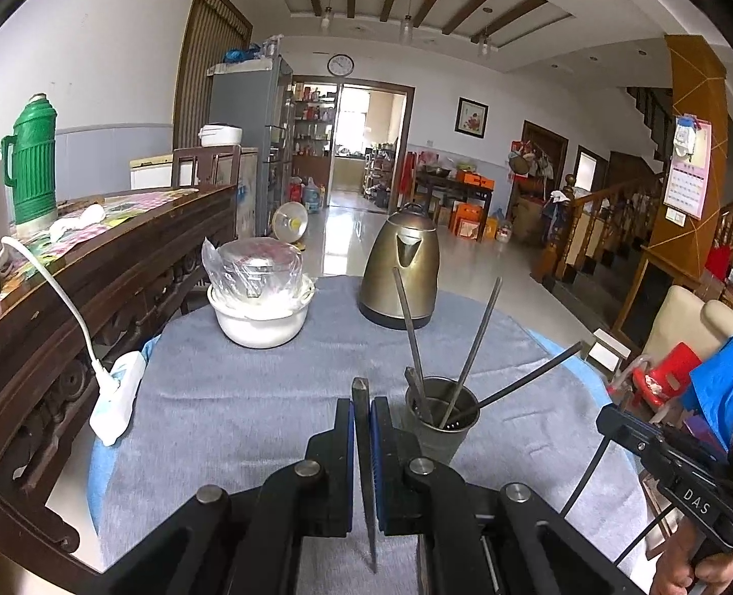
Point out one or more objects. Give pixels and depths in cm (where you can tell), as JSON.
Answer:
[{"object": "white power strip", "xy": [117, 400], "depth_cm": 28.5}, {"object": "metal cup", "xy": [437, 434], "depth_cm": 27.7}, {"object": "grey-clothed round table", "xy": [234, 415], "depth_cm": 36.6}, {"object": "dark wooden sideboard", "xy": [76, 293]}, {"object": "brass-coloured kettle", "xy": [406, 272]}, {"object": "plastic-wrapped bowl", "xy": [260, 303], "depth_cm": 44.8}]

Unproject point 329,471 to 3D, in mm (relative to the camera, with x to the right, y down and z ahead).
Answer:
(-11, 50, 80)

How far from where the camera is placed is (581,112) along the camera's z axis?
3679 mm

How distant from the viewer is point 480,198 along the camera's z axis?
12.883ft

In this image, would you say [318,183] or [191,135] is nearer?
[191,135]

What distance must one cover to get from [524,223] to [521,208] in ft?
0.837

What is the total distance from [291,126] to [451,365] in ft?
13.203

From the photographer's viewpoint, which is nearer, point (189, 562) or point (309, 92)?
point (189, 562)

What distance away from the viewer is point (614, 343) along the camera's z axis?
1567 millimetres

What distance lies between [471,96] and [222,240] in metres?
4.610

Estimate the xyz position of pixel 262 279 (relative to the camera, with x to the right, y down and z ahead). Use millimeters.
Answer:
(-152, -28, 443)

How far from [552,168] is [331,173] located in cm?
361.9

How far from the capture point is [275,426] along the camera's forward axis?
36.4cm

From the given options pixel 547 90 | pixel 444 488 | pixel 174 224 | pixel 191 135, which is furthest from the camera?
pixel 547 90

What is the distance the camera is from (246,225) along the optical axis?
2351 millimetres

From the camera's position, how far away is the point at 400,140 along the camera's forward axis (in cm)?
420.2

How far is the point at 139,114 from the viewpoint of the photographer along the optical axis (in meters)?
1.378

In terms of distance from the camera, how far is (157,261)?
0.494 meters
